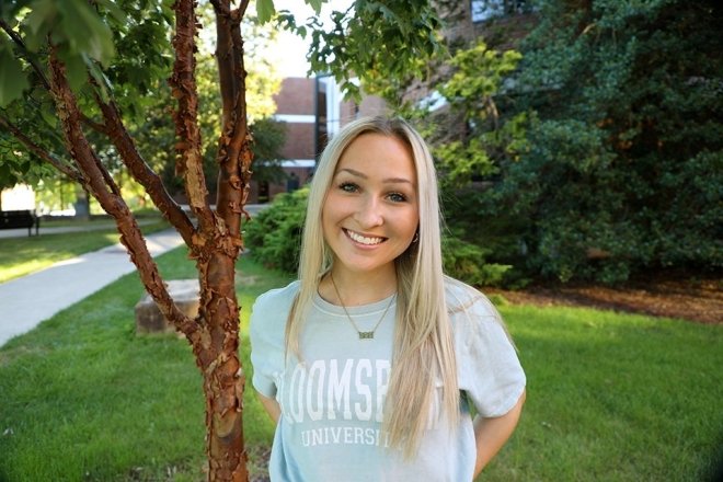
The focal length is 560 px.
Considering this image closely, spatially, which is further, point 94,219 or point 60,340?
point 94,219

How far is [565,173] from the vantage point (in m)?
7.40

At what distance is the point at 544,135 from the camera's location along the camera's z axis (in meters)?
6.69

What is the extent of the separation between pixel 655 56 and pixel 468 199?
2.90m

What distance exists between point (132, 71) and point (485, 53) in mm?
6338

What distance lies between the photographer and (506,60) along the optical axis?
276 inches

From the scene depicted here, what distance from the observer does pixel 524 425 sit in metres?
3.68

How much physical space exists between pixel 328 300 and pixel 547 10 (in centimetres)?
698

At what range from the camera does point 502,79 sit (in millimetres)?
7547

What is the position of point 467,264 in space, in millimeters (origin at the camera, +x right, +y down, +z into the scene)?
(1371, 305, 7254)

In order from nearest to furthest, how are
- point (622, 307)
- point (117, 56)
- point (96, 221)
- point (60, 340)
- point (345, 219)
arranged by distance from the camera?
point (345, 219)
point (117, 56)
point (60, 340)
point (622, 307)
point (96, 221)

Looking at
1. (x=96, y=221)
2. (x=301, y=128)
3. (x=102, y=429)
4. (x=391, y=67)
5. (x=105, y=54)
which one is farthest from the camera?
(x=301, y=128)

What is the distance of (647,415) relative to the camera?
3.72 metres

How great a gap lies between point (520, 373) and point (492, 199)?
20.6 ft

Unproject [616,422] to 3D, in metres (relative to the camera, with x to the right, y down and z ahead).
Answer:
(1.66, 1.18, 3.64)

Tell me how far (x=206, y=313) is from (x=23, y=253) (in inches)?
515

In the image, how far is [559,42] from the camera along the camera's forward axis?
7008mm

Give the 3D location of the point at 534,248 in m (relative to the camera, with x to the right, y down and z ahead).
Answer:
(2.52, 0.10, 8.18)

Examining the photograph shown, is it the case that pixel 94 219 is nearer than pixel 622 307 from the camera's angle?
No

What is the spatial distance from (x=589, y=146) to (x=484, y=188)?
7.43 ft

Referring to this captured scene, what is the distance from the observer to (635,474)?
3045 millimetres

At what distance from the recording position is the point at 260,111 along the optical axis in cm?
1788

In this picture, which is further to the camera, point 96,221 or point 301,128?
point 301,128
